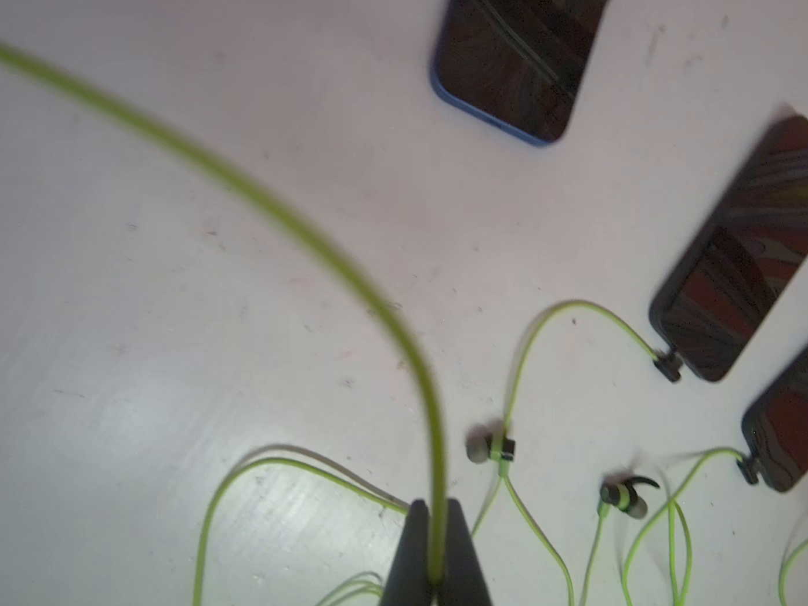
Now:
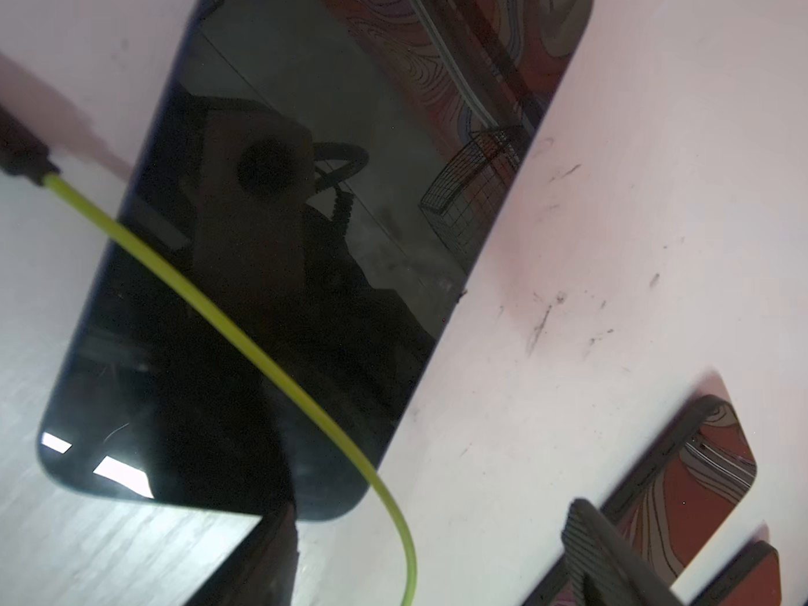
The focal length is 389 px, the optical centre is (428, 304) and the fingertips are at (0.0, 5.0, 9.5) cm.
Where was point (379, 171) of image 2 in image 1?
out of view
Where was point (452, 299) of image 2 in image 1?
[603, 7]
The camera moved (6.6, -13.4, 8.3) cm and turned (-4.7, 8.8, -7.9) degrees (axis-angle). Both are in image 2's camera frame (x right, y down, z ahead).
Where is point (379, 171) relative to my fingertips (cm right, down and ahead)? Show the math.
Match in image 1: out of view, so can't triangulate
Depth ~ 8.6 cm
Right of the camera ~ -1.1 cm
Down from the camera ~ -2.7 cm
From the fingertips = (right, down, depth) - fingertips = (-1.1, -2.7, 8.6) - (0.0, 5.0, 9.5) = (-1.1, -7.7, -0.9) cm
Would the fingertips close on that exact spot? no
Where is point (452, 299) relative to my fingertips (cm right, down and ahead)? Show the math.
Match in image 1: (603, 7)
Lens distortion: small, but non-square pixels can throw off triangulation
Depth ~ 10.1 cm
Right of the camera = (x - centre x) * depth / focal length = (452 - 428) * 10.1 / 389 = 0.6 cm
Down from the camera = (y - centre y) * depth / focal length = (299 - 304) * 10.1 / 389 = -0.1 cm
From the fingertips = (right, down, depth) - fingertips = (0.6, -0.1, 10.1) - (0.0, 5.0, 9.5) = (0.6, -5.1, 0.6) cm
Would the fingertips close on that exact spot? no
